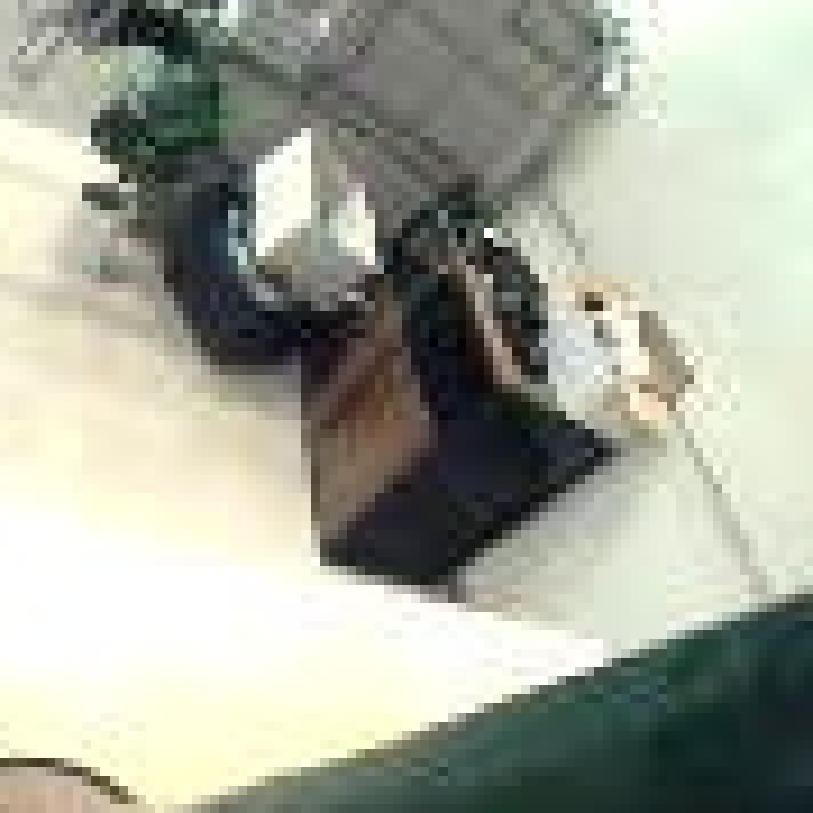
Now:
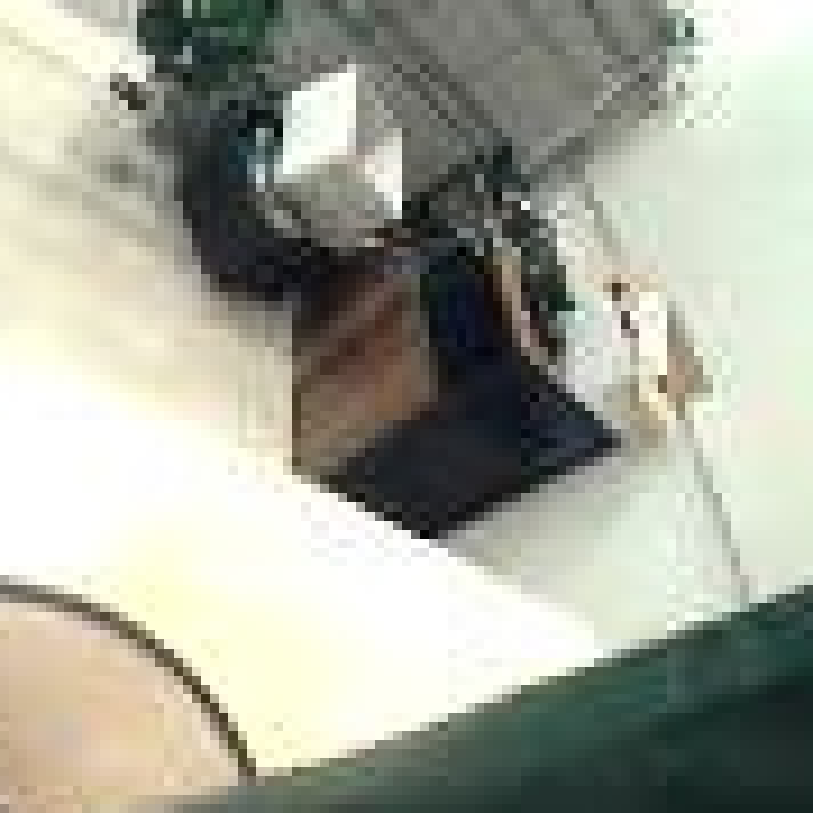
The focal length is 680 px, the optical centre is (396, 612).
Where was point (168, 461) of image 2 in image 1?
[163, 577]
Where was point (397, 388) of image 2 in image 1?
[399, 430]
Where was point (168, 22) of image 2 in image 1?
[124, 127]
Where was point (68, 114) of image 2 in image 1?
[50, 224]
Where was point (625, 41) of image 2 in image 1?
[559, 51]
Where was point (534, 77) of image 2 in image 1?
[479, 104]
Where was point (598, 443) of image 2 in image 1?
[595, 453]
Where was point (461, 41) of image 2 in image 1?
[403, 84]
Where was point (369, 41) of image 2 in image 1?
[315, 102]
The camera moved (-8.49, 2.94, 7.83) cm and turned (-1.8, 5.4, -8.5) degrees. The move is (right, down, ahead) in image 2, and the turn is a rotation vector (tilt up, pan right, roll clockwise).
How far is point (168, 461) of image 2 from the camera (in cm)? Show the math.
In image 1: (163, 577)
Lens distortion: too large to triangulate
Estimated depth ≈ 48.8 cm
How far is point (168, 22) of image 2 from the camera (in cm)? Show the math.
In image 1: (124, 127)
Lens distortion: too large to triangulate
Estimated depth ≈ 116.2 cm
